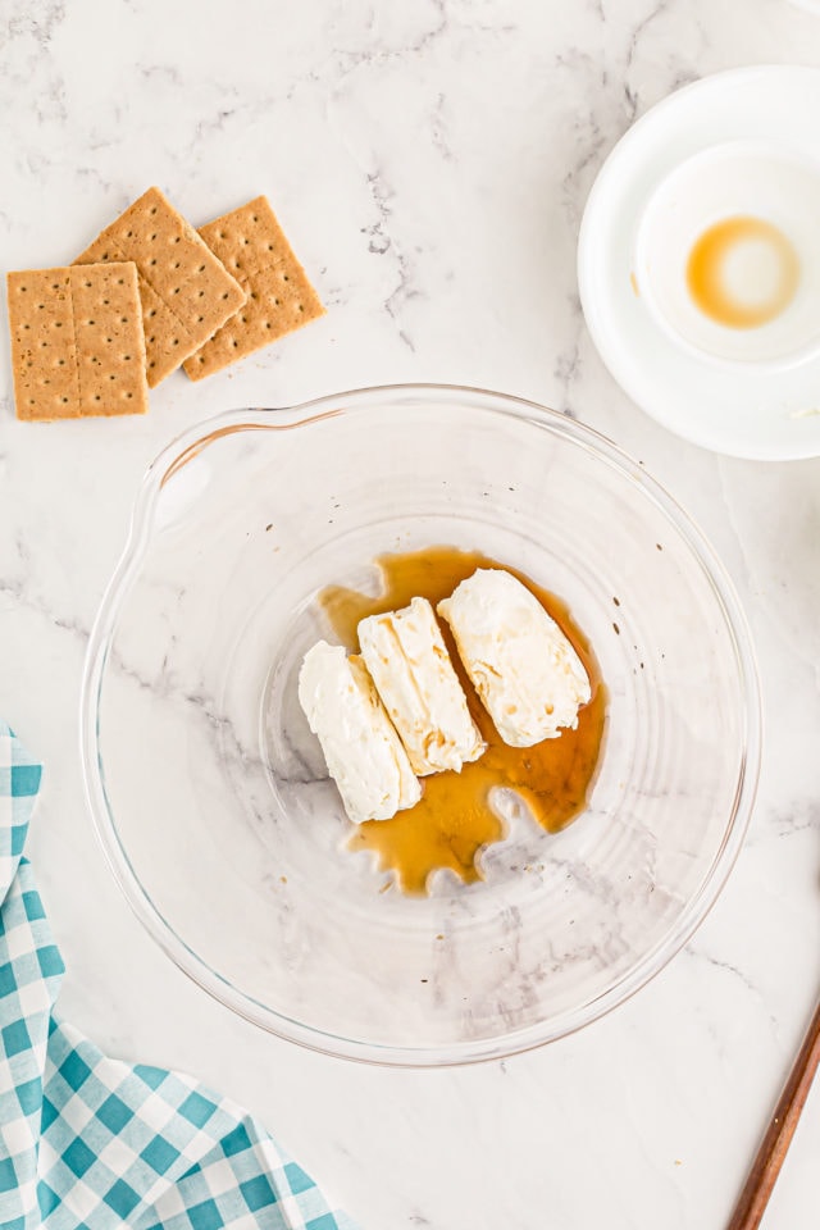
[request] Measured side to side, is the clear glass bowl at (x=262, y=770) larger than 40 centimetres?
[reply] no
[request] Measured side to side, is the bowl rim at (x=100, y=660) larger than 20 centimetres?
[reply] yes
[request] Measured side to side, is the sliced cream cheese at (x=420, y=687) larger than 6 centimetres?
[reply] no
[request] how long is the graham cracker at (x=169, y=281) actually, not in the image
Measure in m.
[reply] approx. 0.065 metres
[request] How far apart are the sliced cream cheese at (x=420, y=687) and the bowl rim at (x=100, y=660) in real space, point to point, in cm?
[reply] approx. 12.5 centimetres
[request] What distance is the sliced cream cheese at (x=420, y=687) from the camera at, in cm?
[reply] approx. 64.7 centimetres
